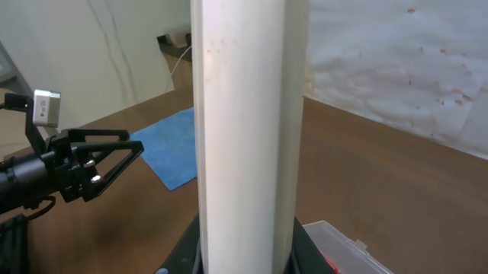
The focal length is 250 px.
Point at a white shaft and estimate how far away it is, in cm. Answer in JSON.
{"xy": [244, 130], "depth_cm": 5.5}
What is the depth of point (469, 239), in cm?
35.2
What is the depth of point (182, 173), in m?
0.55
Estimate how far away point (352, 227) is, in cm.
39.2
